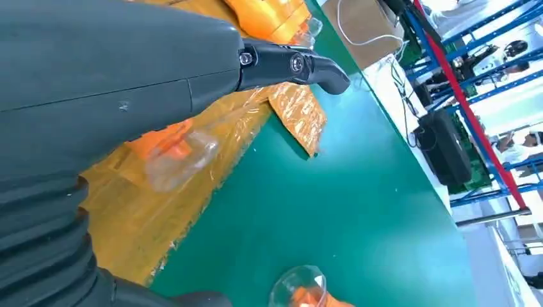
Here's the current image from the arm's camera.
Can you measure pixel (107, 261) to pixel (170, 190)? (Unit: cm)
Looks like 7.4 cm.
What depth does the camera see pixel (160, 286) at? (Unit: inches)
Close to 8.5 in.
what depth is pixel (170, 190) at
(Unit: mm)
The camera is 250 mm from pixel (170, 190).
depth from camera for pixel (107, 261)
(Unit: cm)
Its depth is about 19.6 cm.
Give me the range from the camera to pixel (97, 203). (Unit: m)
Somewhere near 0.204 m.
